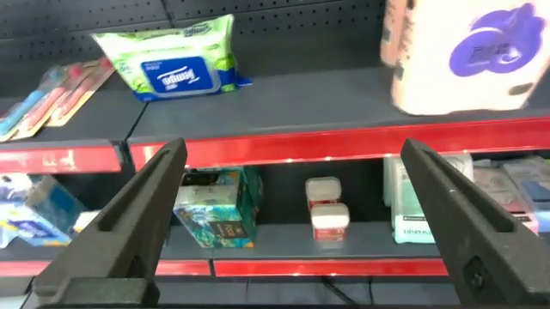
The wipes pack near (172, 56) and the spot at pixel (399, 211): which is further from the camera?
The spot at pixel (399, 211) sits farther back.
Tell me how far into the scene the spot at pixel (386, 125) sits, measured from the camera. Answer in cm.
34.5 cm, roughly.
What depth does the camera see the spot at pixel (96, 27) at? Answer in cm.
I'd estimate 57.4 cm.
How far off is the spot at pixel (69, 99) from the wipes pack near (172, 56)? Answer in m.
Somewhere around 0.226 m.
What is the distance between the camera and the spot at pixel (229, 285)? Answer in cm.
It's roughly 99.1 cm from the lens.
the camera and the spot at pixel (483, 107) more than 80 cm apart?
No.
